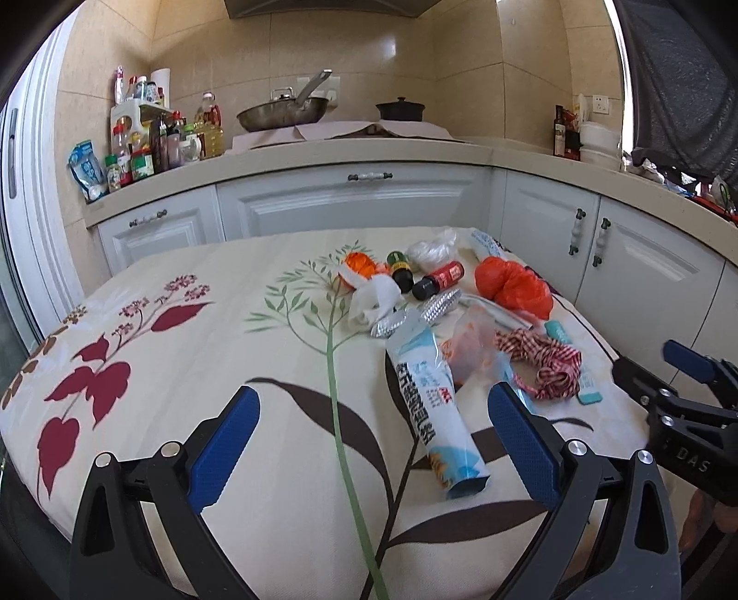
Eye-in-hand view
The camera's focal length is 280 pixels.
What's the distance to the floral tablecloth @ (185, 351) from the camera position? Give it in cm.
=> about 21.6 cm
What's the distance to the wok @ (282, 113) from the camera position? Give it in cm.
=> about 66.4 cm
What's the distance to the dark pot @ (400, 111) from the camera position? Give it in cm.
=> about 82.1 cm
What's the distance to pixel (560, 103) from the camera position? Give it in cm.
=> about 73.8 cm
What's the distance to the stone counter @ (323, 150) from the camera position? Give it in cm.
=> about 59.4 cm
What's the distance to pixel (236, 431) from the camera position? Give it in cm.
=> about 8.8 cm
